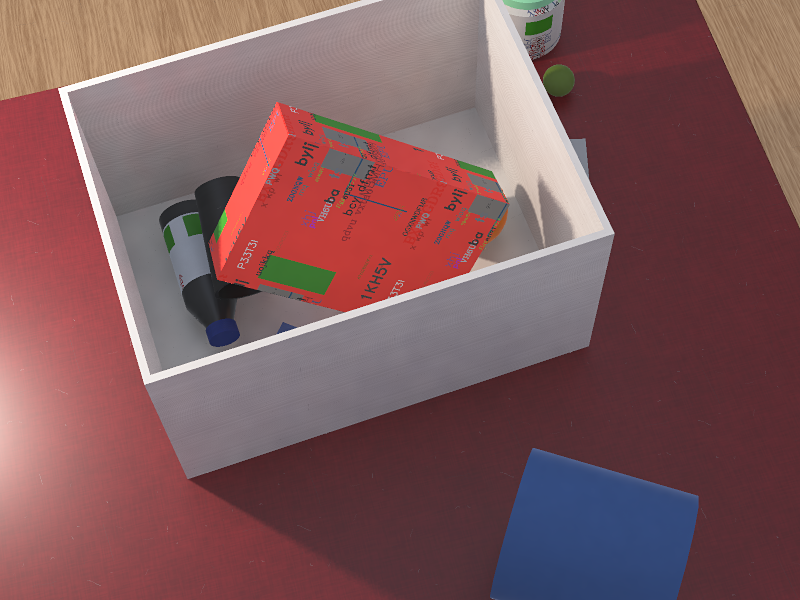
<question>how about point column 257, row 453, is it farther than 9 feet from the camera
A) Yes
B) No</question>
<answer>B</answer>
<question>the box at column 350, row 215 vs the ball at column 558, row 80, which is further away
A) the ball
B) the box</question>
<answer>A</answer>
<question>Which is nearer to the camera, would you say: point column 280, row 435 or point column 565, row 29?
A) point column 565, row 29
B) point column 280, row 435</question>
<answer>B</answer>
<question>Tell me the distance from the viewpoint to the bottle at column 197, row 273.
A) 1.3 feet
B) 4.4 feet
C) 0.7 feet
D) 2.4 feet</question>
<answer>B</answer>
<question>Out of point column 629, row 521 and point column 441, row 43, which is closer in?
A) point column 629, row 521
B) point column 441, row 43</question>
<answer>A</answer>
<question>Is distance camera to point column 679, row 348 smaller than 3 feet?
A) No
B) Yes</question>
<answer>A</answer>
